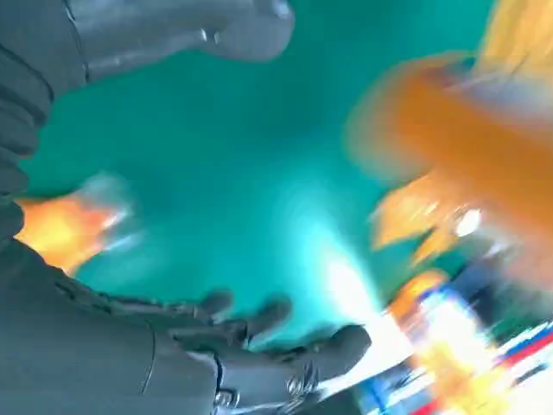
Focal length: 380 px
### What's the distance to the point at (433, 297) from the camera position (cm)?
About 75.1 centimeters.

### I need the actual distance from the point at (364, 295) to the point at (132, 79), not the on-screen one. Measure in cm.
Roughly 62.2 centimeters in a straight line.

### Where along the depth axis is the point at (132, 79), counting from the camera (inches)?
Somewhere near 9.9 inches.

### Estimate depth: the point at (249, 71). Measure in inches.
The camera is 11.0 inches from the point at (249, 71).

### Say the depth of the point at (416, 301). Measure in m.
0.758 meters, roughly.

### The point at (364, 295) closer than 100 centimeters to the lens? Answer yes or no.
yes

